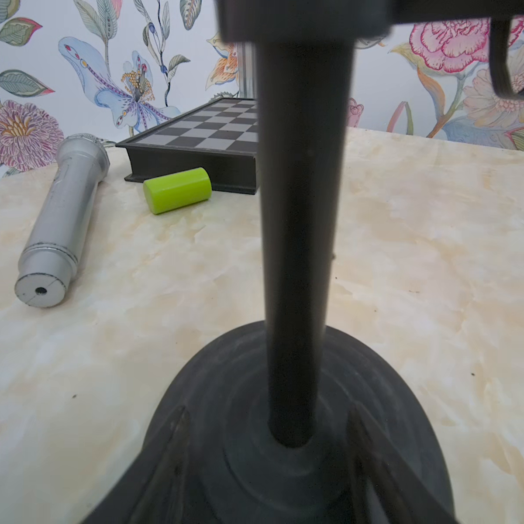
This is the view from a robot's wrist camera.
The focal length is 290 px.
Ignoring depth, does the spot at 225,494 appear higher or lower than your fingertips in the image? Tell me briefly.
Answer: The spot at 225,494 is lower in the image.
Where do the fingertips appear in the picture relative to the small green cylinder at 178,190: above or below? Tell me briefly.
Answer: The fingertips appear below the small green cylinder at 178,190 in the picture.
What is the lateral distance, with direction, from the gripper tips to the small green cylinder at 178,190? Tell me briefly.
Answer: Best guess: 0.08 m to the left.
